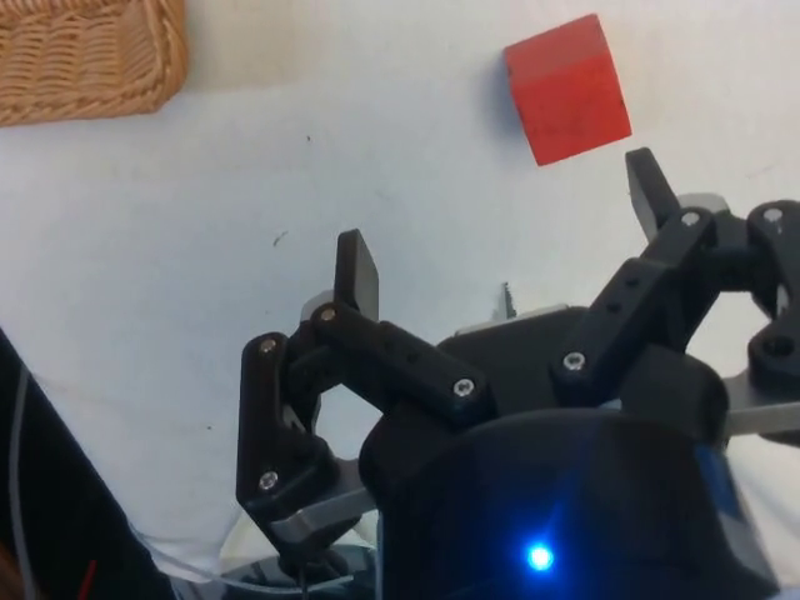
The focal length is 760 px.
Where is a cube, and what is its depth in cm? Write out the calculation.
Position in the image: (566, 89)
Opposite edges: (546, 31), (587, 151)
Span in pixels = √((587 − 546)² + (151 − 31)²) = 127 px
Real span ≈ 6.7 cm
Distance from the camera = focal length × real span / span in pixels = 760 × 6.7 / 127 = 40.1 cm
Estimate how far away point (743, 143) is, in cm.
44.2
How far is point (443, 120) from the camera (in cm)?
44.3
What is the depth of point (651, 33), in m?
0.403
